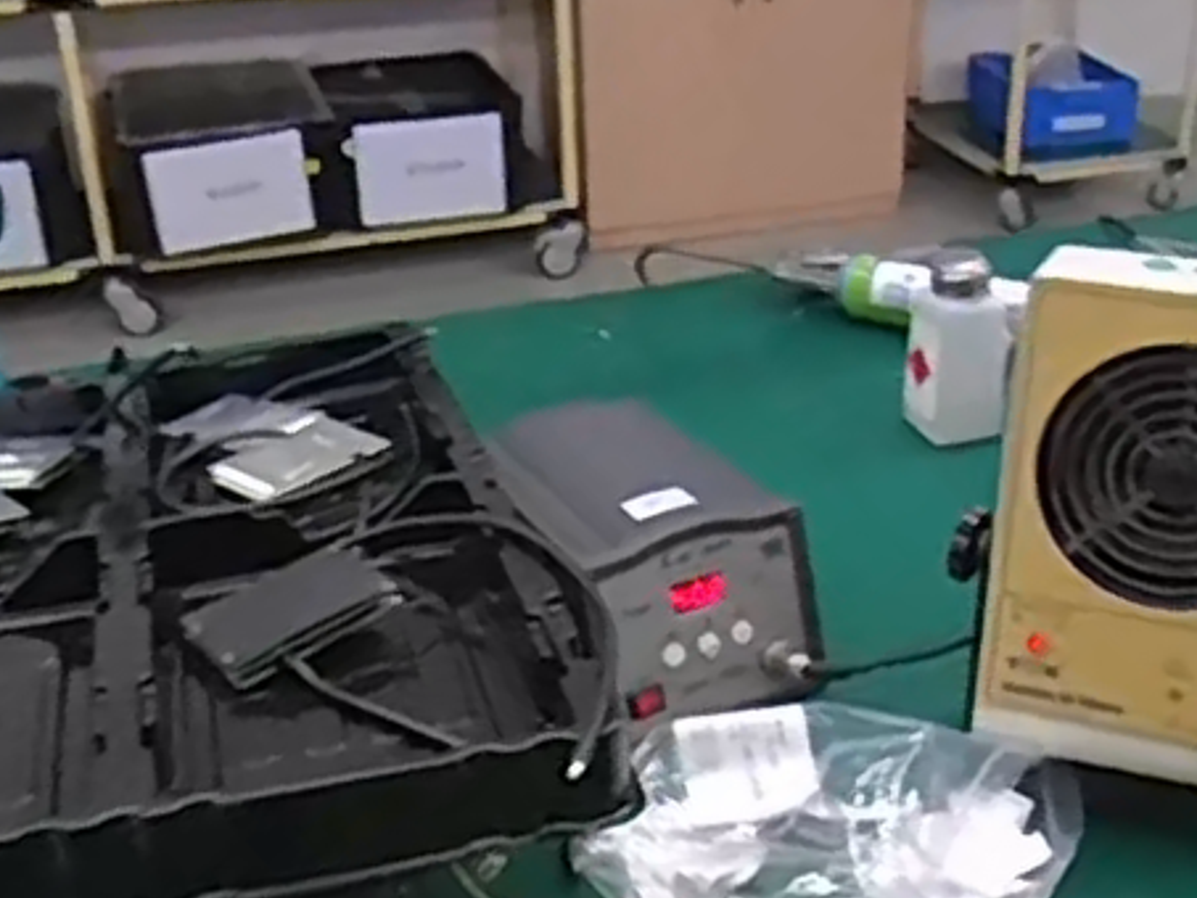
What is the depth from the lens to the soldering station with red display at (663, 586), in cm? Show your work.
Opposite edges: (598, 402), (760, 705)
Actual size parallel to the image plane ≈ 18.8 cm
Size in pixels = √((760 - 598)² + (705 - 402)²) = 344 px
Focal length ≈ 1530 px
Depth = focal length × actual size / size in pixels = 1530 × 18.8 / 344 = 83.6 cm
